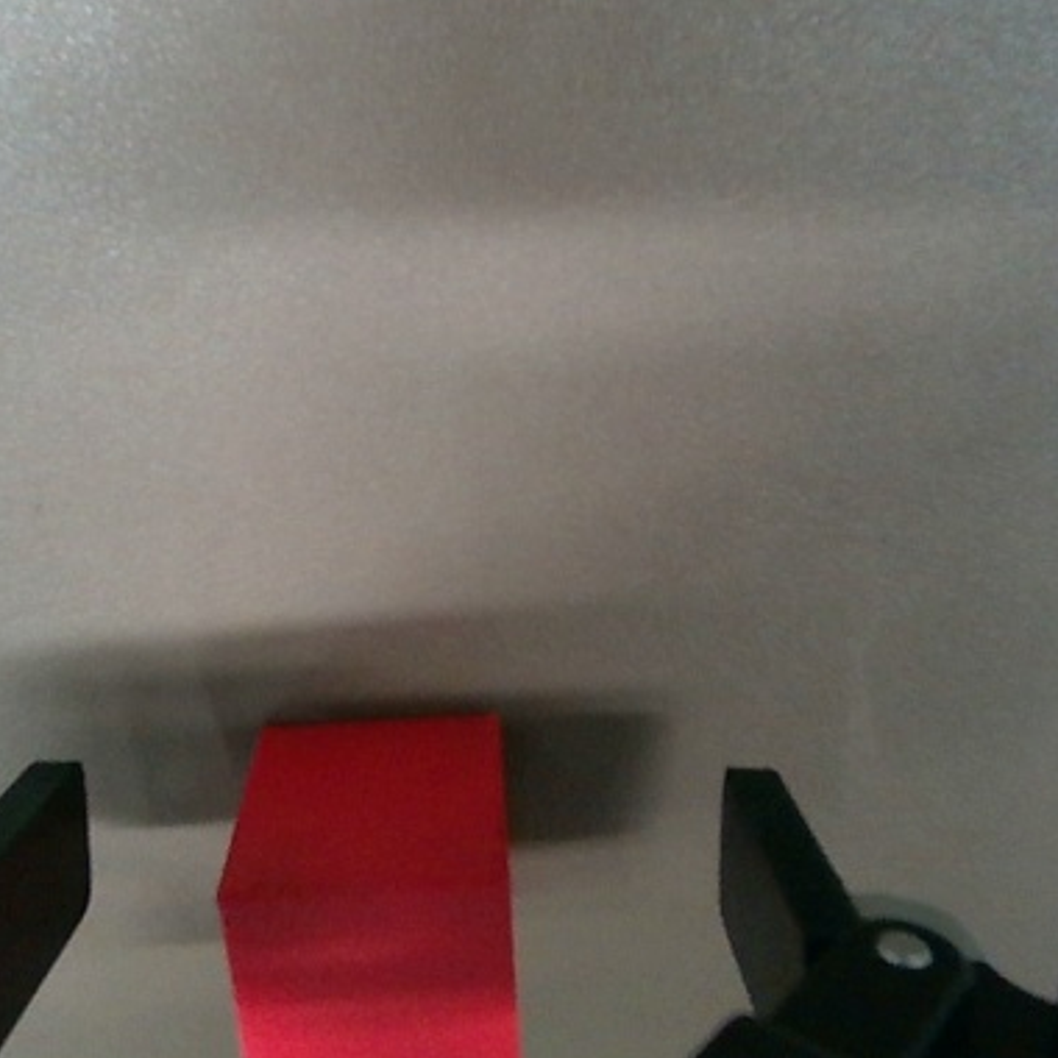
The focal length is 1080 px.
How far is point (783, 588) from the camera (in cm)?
14.9
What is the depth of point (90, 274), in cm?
13.5
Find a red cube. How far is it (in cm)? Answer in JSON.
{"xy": [371, 889], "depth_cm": 12.3}
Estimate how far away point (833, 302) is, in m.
0.14
